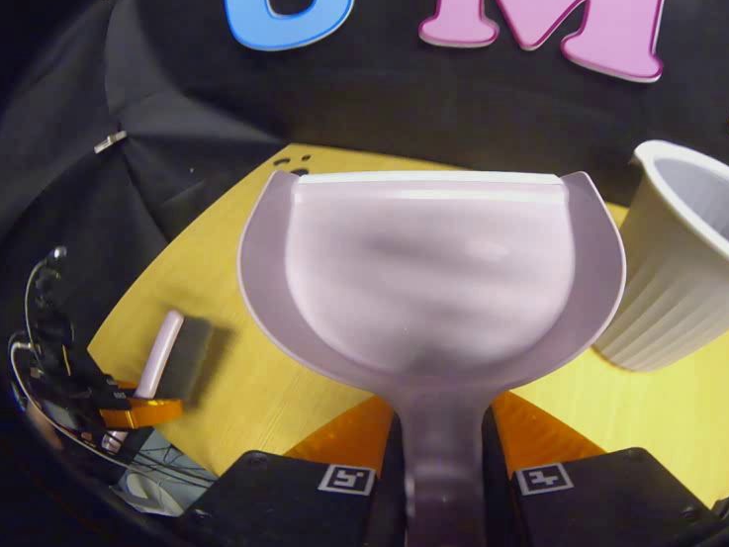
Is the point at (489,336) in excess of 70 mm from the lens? yes
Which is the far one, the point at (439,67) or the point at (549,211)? the point at (439,67)
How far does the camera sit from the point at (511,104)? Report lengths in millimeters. 292 mm
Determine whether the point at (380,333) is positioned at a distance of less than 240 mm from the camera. yes
